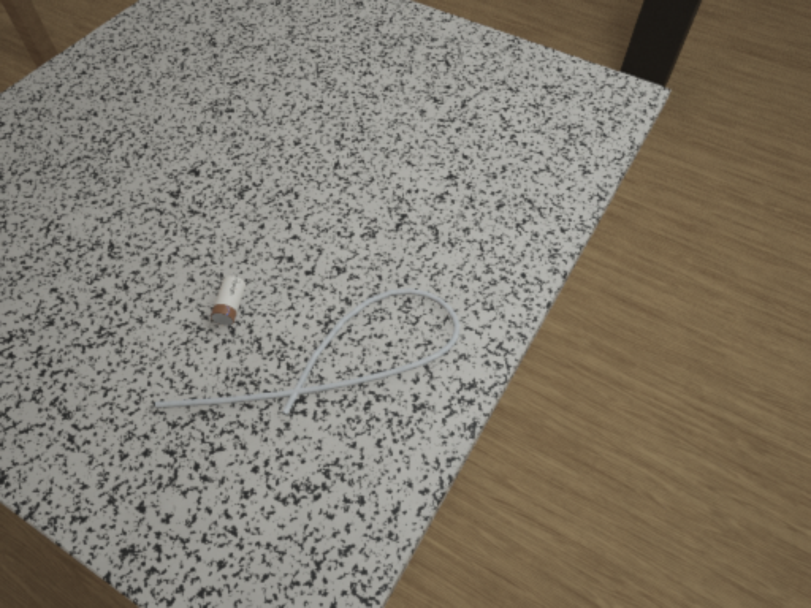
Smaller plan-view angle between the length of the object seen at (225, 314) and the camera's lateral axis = 83 deg
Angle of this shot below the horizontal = 56 deg
